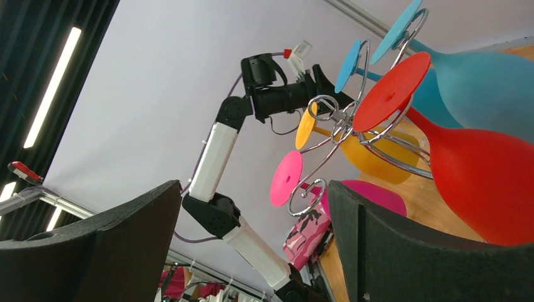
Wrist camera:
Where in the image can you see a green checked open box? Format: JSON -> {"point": null}
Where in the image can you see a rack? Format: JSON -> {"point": [338, 116]}
